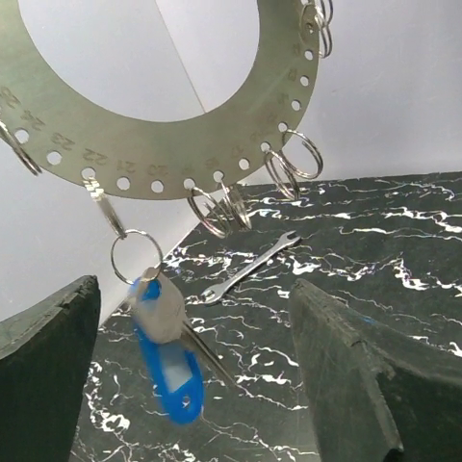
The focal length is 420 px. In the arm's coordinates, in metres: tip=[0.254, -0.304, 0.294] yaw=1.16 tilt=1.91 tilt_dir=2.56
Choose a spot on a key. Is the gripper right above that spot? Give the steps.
Key: pixel (158, 310)
Where the gripper would land: (193, 284)
Error right in the picture ≈ -0.011 m
Error up in the picture ≈ -0.012 m
Picture right, in the arm's axes = (cos(yaw), sin(yaw)) = (cos(1.16), sin(1.16)) = (0.399, 0.917)
Picture up, in the arm's axes = (-sin(yaw), cos(yaw)) = (-0.917, 0.399)
Move = error right × picture right + error up × picture up = -0.011 × (0.399, 0.917) + (-0.012) × (-0.917, 0.399) = (0.007, -0.015) m
Goal = tip + move = (0.254, -0.304) + (0.007, -0.015) = (0.261, -0.319) m
Distance to move = √(0.007² + (-0.015)²) = 0.017 m
Lined up (within 0.02 m)? 0.017 < 0.02, so yes
